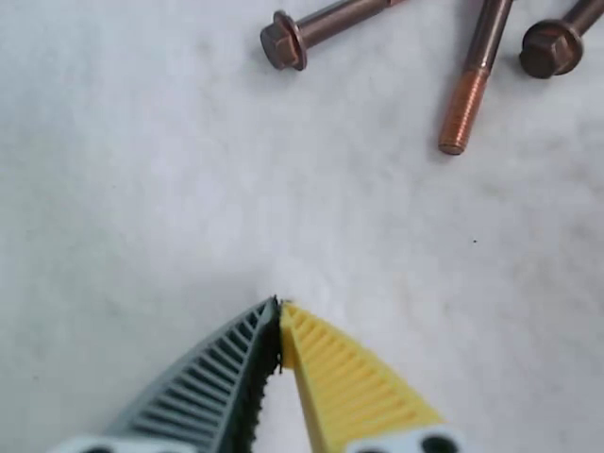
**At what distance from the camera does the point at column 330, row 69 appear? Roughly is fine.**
I'd estimate 16 centimetres.

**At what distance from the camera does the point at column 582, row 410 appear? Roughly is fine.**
I'd estimate 13 centimetres.

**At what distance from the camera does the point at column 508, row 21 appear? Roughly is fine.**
I'd estimate 16 centimetres.

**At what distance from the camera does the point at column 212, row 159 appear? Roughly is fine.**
I'd estimate 15 centimetres.

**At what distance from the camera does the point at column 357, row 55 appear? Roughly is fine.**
I'd estimate 16 centimetres.

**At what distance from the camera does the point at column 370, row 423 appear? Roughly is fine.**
I'd estimate 8 centimetres.

